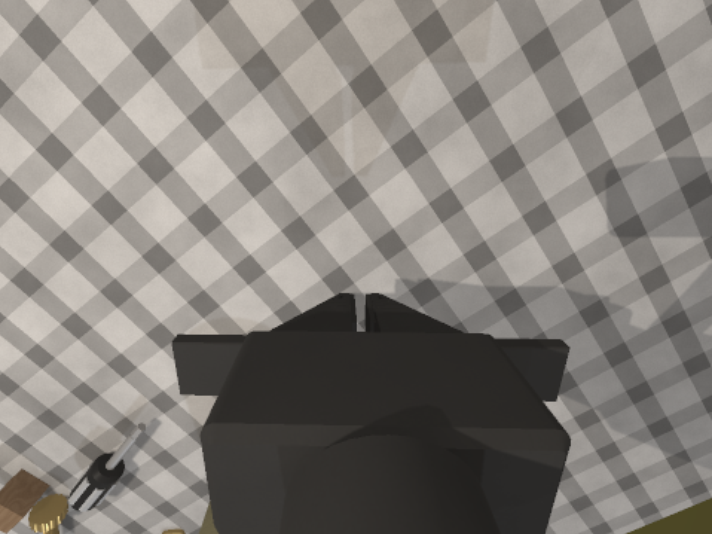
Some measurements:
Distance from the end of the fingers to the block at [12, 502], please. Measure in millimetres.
The gap is 309 mm.
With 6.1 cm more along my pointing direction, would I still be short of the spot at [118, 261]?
no
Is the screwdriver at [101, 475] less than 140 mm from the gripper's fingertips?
no
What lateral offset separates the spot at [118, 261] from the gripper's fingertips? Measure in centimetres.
About 14.7 cm to the left.
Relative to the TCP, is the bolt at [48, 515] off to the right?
no
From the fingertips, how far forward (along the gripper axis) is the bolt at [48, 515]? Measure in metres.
0.033 m along the approach axis.
